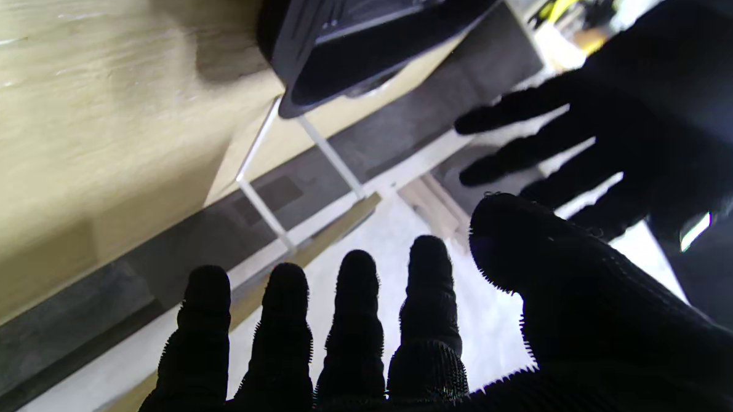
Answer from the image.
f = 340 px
Depth to the shelf leg @ x=263, y=207, please. Measure in m.
0.525 meters

Depth to the surface at x=68, y=18, please. Measure in m.
0.145 meters

Depth to the surface at x=117, y=279, please. Measure in m.
0.414 meters

Depth to the surface at x=247, y=130, please. Measure in m.
0.386 meters

Depth to the surface at x=17, y=359, please. Measure in m.
0.341 meters

Depth to the surface at x=85, y=45, please. Measure in m.
0.162 meters

Please tell me the depth of the surface at x=213, y=39 as seen from the camera. Measure in m.
0.224 meters

Depth estimate for the surface at x=54, y=131, please. Measure in m.
0.192 meters

